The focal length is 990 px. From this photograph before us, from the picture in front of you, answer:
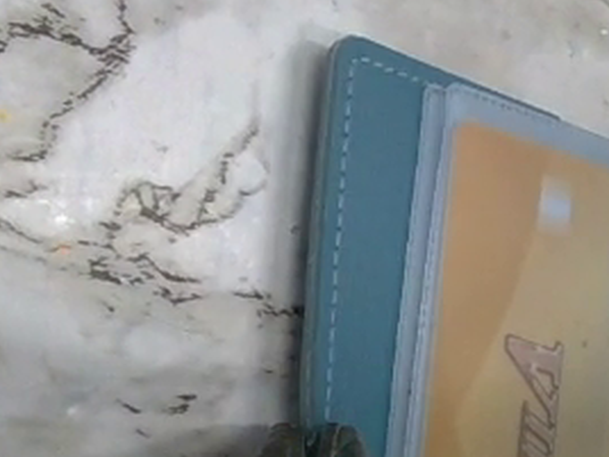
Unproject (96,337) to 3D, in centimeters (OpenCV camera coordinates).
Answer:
(-2.8, 1.5, 13.5)

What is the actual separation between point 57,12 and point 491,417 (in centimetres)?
9.5

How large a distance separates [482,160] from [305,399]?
5.1 centimetres

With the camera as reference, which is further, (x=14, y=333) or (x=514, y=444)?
(x=514, y=444)

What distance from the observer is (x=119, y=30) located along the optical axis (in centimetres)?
14.0

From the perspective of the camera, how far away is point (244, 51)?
15.2 centimetres

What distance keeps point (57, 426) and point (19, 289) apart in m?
0.019

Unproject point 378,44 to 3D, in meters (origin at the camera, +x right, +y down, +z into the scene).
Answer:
(0.012, -0.029, 0.160)

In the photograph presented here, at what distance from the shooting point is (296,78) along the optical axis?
0.158 metres

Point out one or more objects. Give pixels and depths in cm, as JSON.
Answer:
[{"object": "yellow-orange card", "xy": [526, 380], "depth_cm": 17.3}]

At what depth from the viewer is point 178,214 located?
0.473ft

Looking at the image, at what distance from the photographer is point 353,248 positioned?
0.507 feet

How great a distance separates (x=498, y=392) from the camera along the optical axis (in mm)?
169

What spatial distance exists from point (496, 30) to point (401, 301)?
6.1 cm

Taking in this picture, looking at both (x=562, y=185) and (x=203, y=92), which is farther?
(x=562, y=185)

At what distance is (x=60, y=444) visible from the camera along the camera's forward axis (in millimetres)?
132

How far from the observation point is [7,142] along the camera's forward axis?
5.10 inches
